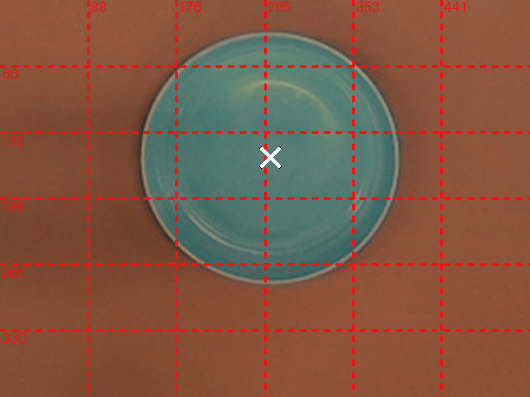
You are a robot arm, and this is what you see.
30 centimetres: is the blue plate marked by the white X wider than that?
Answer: no
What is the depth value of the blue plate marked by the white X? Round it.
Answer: about 63 centimetres
